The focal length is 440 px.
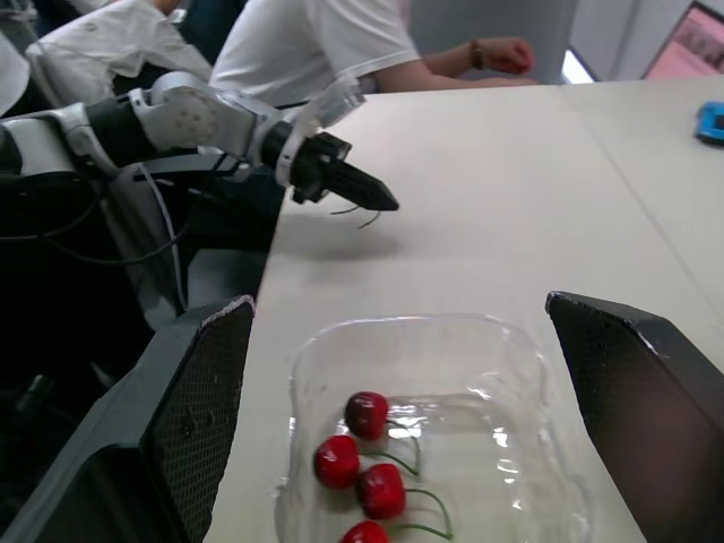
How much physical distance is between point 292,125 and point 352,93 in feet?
0.23

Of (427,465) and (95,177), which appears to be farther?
(95,177)

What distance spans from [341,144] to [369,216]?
0.09 metres

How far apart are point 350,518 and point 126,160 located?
1.176 ft

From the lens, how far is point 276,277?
43.0 centimetres

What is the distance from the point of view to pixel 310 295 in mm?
411

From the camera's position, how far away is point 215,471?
0.07 m

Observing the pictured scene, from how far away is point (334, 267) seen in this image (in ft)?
1.42

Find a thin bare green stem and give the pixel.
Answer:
(344, 212)

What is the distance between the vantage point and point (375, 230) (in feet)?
1.53

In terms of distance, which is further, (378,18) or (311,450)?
(378,18)

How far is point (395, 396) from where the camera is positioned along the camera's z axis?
32.9cm

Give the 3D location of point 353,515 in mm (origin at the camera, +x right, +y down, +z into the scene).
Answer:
(-7, 150, 273)

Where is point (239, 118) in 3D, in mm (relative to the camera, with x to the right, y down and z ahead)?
(-117, -143, 411)

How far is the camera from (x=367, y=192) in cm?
42.0

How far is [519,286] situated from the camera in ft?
1.29

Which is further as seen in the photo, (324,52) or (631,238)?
(324,52)
